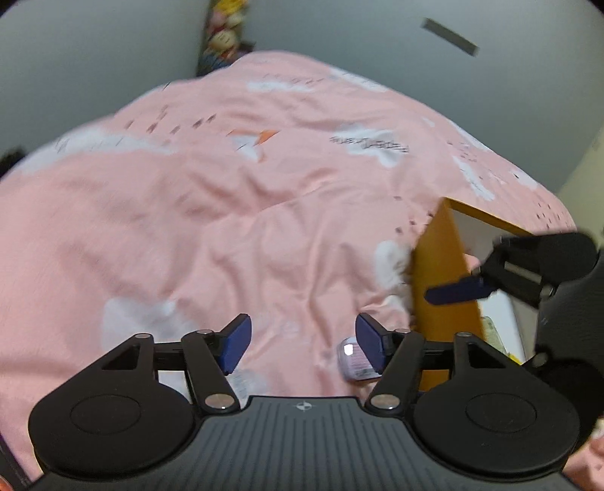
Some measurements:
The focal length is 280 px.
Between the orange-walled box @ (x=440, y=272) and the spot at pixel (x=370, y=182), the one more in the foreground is the orange-walled box @ (x=440, y=272).
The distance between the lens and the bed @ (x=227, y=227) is 295 millimeters.
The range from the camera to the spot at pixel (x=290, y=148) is 464 millimeters.
